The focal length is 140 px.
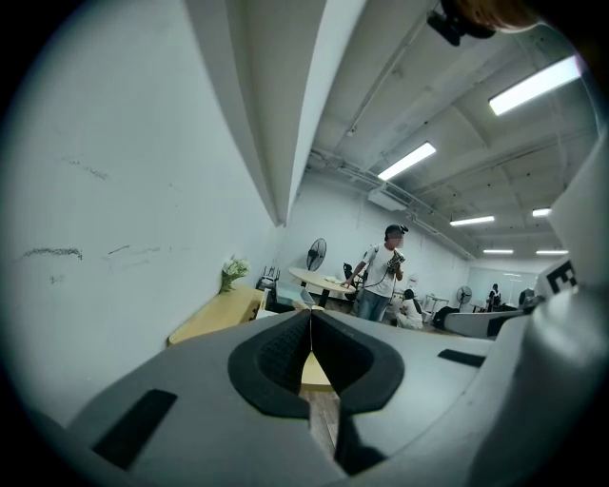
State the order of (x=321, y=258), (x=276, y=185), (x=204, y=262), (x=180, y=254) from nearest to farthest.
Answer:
1. (x=180, y=254)
2. (x=204, y=262)
3. (x=276, y=185)
4. (x=321, y=258)

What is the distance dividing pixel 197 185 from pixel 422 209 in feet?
14.803

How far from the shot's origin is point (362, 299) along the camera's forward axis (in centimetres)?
158.9

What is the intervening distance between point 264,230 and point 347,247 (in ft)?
8.352

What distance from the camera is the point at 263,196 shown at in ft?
3.065

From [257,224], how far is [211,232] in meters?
0.643

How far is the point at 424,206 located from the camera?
310.9 cm

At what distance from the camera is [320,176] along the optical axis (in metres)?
3.472

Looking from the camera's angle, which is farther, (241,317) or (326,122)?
(326,122)

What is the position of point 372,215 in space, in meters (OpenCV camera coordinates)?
(1.774, -0.722, 3.632)

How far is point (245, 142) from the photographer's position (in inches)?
16.06

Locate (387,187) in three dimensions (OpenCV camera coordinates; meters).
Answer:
(1.854, -1.245, 2.916)

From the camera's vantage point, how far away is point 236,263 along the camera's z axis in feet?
2.123

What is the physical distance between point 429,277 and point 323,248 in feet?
12.750

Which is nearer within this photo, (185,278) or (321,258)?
(185,278)

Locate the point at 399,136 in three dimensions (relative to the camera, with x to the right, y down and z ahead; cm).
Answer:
(146.8, -168.0, 173.7)

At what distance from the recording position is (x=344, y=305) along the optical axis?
3.291m

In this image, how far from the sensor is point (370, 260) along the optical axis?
168.2 cm

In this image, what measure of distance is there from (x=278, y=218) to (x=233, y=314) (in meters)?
1.933

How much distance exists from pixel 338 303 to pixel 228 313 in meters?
3.289

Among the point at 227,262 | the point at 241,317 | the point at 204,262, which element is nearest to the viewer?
the point at 204,262

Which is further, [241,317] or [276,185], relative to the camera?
[276,185]

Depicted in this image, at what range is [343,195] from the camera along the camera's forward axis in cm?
354.3
